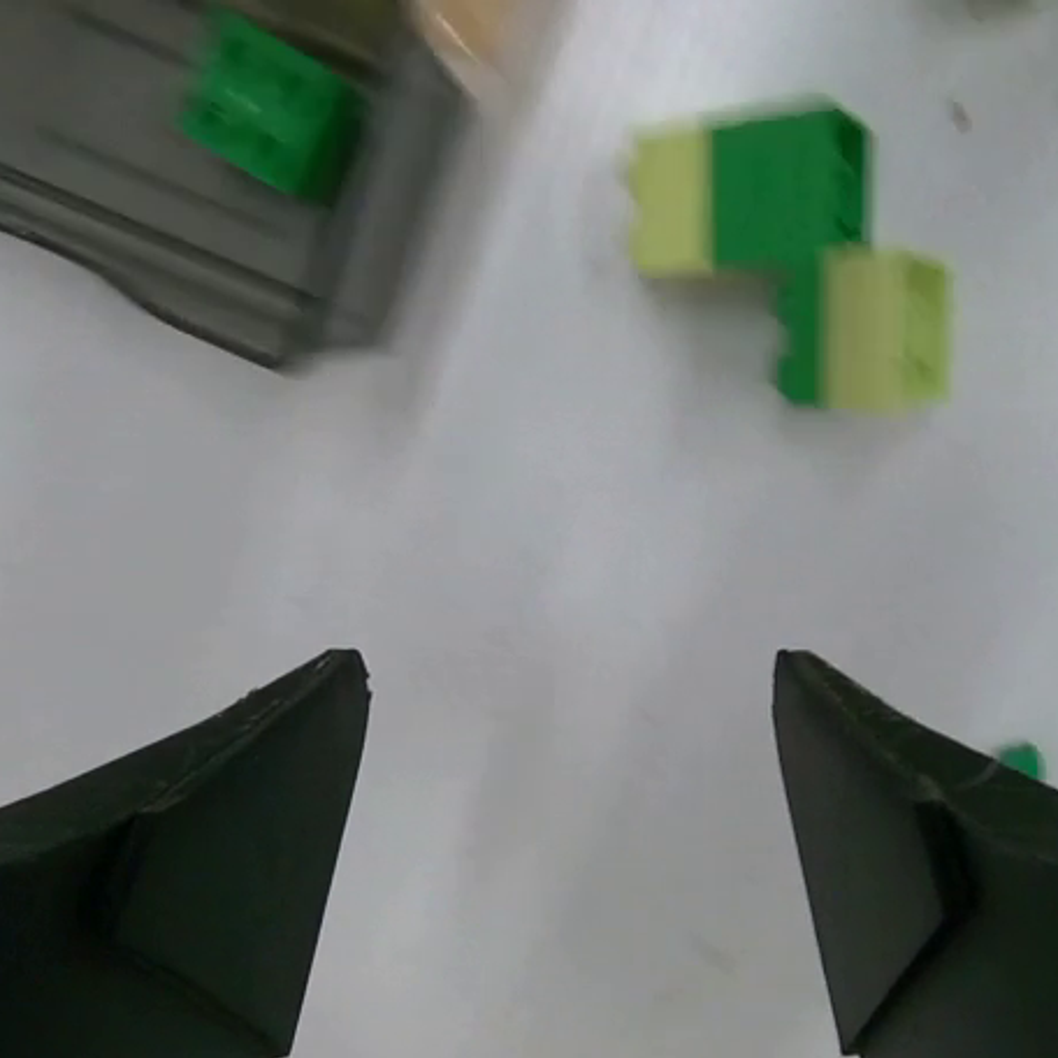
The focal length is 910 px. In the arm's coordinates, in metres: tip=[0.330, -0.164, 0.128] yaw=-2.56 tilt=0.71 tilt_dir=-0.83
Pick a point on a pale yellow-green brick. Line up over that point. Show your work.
Pale yellow-green brick: pixel (671, 161)
Going straight down, the gripper lands at: (634, 550)
Error right in the picture ≈ 0.012 m
Error up in the picture ≈ 0.097 m
Picture right, in the arm's axes = (cos(yaw), sin(yaw)) = (cos(-2.56), sin(-2.56)) = (-0.836, -0.549)
Picture up, in the arm's axes = (-sin(yaw), cos(yaw)) = (0.549, -0.836)
Move = error right × picture right + error up × picture up = 0.012 × (-0.836, -0.549) + 0.097 × (0.549, -0.836) = (0.043, -0.088) m
Goal = tip + move = (0.330, -0.164) + (0.043, -0.088) = (0.373, -0.252) m
Length of the move = √(0.043² + (-0.088)²) = 0.098 m
Lined up to begin with (within 0.02 m)? 0.098 ≥ 0.02, so no
